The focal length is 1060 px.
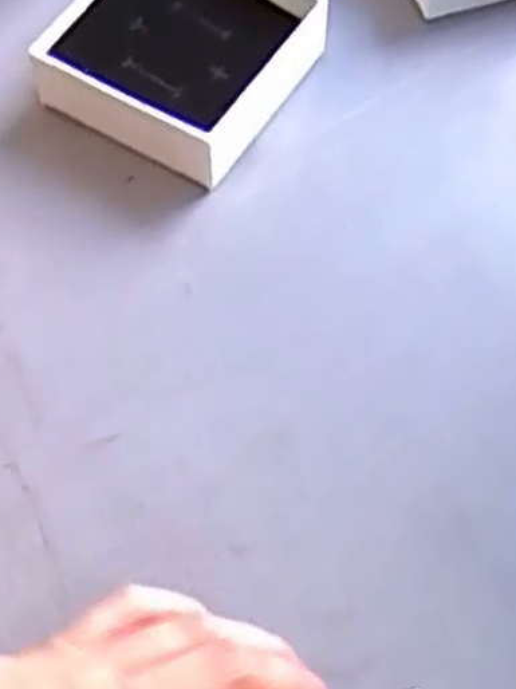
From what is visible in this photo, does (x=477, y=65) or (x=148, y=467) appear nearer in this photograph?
(x=148, y=467)

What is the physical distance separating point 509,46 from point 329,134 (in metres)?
0.097

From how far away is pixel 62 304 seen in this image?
400 mm

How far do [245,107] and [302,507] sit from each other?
6.31 inches

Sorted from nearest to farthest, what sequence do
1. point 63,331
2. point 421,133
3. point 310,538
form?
point 310,538, point 63,331, point 421,133

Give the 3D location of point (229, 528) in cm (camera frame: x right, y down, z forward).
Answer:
(-0.9, 6.1, 35.5)

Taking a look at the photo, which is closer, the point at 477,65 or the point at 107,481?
the point at 107,481

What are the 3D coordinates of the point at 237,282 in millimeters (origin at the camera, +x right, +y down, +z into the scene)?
(-8, -24, 401)

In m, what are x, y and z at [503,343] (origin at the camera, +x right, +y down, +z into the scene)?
(0.090, 0.000, 0.394)

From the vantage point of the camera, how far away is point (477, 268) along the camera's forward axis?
41.0 centimetres

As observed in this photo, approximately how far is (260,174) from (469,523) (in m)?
0.161

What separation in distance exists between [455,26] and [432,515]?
23.1 cm

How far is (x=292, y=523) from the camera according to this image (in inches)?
13.99

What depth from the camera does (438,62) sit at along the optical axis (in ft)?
1.529

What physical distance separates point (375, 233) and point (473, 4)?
131 millimetres

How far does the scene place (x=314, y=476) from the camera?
0.364 meters

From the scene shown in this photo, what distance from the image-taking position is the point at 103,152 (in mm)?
436

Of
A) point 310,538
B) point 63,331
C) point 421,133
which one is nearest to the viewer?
point 310,538

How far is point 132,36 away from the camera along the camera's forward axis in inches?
17.02

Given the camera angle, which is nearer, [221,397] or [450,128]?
[221,397]

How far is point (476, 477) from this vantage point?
36.7 centimetres

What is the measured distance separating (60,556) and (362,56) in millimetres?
251

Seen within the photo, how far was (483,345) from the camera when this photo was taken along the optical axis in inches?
15.49
